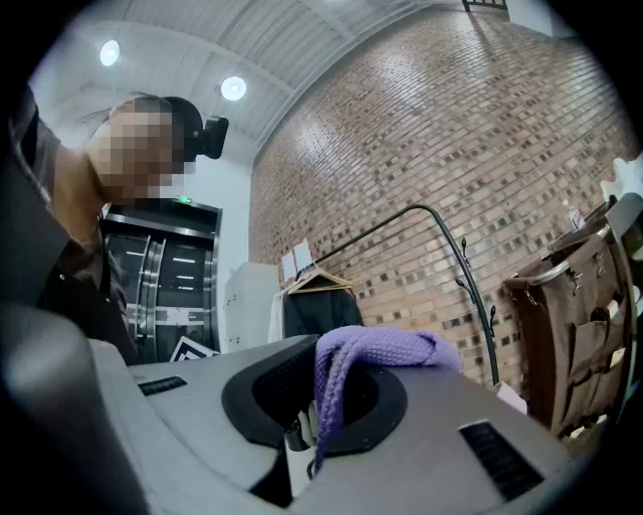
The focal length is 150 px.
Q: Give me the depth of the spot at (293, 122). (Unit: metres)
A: About 2.377 m from the camera.
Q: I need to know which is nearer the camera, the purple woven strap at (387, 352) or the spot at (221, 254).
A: Looks like the purple woven strap at (387, 352).
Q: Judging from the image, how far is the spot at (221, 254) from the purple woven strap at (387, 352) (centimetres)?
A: About 269.1 cm apart.
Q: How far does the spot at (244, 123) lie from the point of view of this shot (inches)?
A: It's roughly 125.4 in from the lens.
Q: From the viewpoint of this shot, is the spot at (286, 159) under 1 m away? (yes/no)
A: No
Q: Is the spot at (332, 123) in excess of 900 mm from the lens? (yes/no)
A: Yes
